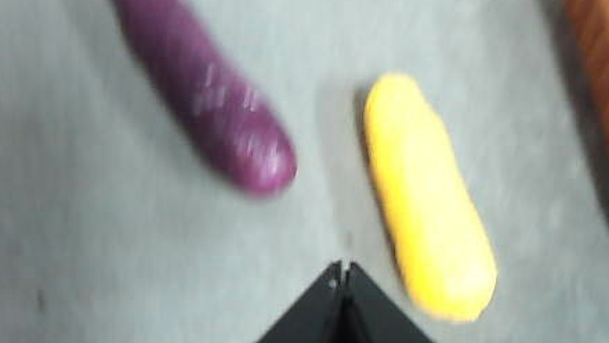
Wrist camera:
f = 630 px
Where is the purple eggplant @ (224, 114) left-right relative to the gripper fingers, and how far, in cm? Something like 5.5cm left.
In gripper-forward terms, how far away is the purple eggplant from the tips, in cm? About 16.2cm along the axis.
